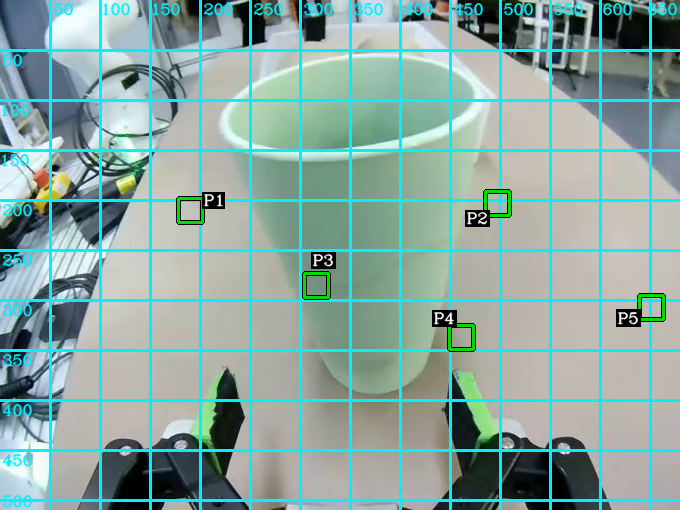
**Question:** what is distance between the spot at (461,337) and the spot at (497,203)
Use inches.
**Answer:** ~5.5 inches.

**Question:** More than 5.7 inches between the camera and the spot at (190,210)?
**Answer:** Yes.

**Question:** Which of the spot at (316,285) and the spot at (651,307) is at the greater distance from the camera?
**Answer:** The spot at (651,307).

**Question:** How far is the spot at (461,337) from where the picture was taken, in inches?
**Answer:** ~9.0 inches.

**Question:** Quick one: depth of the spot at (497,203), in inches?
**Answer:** ~12.2 inches.

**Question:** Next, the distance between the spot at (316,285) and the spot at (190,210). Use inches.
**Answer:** ~10.7 inches.

